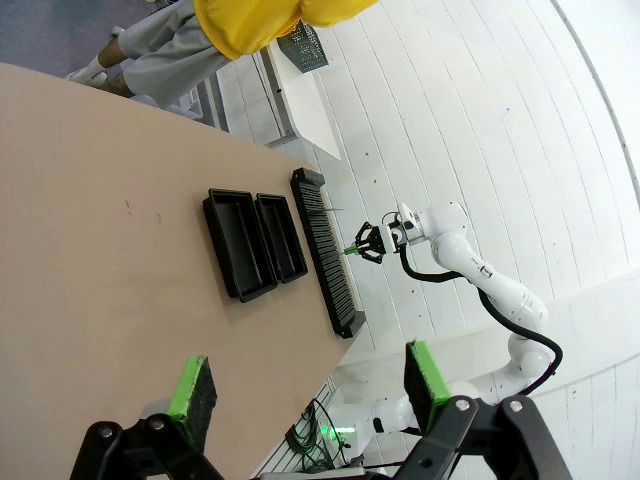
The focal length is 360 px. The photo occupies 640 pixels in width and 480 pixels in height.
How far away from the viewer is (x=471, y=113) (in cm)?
189.0

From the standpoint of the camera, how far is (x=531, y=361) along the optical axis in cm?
79.5

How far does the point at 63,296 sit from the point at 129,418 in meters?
0.15

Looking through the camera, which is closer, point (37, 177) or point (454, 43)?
point (37, 177)

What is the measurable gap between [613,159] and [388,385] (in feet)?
6.49

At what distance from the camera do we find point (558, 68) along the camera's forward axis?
5.423 feet

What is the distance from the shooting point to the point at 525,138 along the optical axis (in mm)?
1792

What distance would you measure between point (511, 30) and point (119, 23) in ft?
7.79

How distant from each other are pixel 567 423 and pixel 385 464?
121.0 centimetres

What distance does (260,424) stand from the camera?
1.741 ft

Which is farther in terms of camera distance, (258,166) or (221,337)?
(258,166)

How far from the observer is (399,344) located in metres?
2.10

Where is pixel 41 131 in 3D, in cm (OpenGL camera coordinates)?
(-30.7, 12.6, -30.4)

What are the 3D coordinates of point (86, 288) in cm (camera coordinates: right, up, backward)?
(-24.4, -4.6, -32.5)

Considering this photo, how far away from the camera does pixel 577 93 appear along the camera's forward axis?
5.348 feet

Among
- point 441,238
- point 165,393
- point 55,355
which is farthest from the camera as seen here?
point 441,238

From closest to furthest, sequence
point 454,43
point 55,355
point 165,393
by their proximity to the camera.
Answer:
point 55,355 < point 165,393 < point 454,43

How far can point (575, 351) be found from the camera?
1651 millimetres

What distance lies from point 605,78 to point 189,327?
8.048 ft

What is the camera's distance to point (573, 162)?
169.4 cm

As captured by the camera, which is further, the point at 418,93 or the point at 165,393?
the point at 418,93

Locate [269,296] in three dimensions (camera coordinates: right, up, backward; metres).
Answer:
(-0.095, -0.100, -0.690)

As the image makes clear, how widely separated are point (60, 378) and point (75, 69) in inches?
65.99
